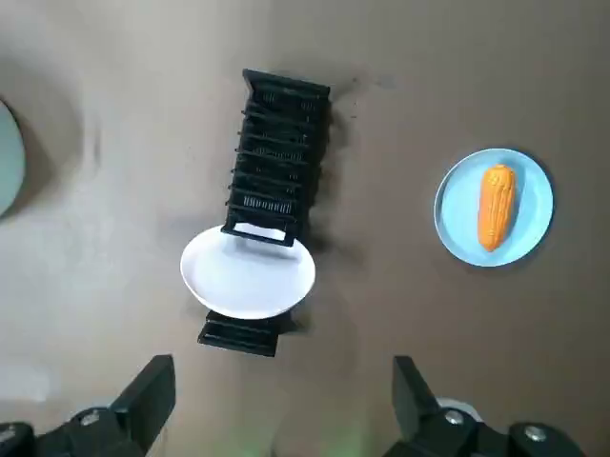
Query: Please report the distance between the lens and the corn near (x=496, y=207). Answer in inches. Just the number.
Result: 21.6
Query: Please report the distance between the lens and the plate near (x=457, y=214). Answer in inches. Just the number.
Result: 23.2
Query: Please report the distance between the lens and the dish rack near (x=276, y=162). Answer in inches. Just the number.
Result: 21.5
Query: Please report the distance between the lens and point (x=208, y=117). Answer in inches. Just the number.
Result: 22.6
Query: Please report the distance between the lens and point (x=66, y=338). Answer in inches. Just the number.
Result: 25.2
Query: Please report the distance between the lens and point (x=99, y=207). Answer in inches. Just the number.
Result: 23.6
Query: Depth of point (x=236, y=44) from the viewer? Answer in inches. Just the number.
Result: 21.9
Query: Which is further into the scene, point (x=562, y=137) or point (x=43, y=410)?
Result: point (x=43, y=410)
